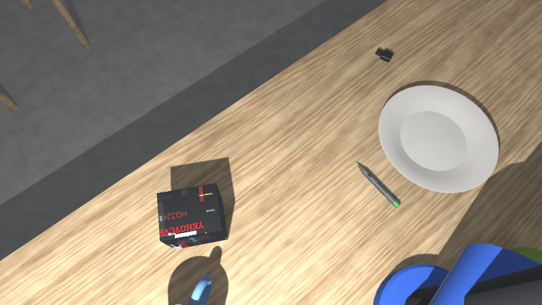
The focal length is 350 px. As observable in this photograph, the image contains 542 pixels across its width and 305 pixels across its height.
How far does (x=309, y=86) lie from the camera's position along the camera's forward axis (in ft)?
2.042

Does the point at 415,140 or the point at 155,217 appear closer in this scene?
the point at 155,217

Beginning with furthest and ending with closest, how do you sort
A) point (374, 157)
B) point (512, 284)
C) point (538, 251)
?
point (374, 157) > point (538, 251) > point (512, 284)

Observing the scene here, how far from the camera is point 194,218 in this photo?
443mm

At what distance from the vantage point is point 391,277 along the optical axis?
0.468m

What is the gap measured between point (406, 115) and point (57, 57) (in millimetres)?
1493

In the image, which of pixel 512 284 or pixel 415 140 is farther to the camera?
pixel 415 140

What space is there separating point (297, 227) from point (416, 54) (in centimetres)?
40.4

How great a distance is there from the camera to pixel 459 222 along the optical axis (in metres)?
0.532

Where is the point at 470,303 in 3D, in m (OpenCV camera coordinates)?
(0.173, 0.131, 0.302)

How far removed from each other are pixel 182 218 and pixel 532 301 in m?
0.356

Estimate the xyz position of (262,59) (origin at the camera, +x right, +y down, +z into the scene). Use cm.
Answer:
(-3.8, -40.7, 151.0)

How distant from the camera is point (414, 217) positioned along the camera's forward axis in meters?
0.533

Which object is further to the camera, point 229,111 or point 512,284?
point 229,111

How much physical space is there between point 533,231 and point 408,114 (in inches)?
10.17

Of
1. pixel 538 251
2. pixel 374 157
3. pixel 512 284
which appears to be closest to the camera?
pixel 512 284

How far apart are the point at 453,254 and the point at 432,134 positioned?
196mm

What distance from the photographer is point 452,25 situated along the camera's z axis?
689 mm

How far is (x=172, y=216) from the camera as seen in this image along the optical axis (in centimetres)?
44.4

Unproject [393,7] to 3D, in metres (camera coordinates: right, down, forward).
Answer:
(0.248, -0.294, 0.703)

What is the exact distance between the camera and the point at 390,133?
57.6 cm

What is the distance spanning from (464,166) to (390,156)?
12.4 centimetres

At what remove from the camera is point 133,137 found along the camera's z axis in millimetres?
1347
